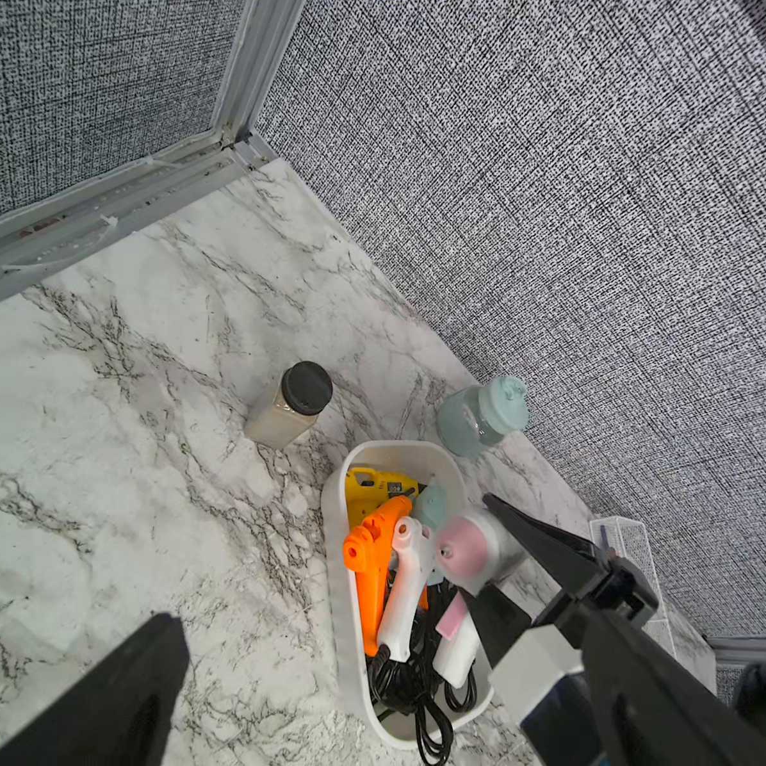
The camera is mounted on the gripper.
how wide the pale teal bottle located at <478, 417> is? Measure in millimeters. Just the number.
76
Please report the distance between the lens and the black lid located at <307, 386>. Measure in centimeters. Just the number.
36.3
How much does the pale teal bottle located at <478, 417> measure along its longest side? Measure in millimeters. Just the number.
115
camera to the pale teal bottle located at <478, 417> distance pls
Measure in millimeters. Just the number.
527
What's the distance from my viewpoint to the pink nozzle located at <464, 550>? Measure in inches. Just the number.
10.0
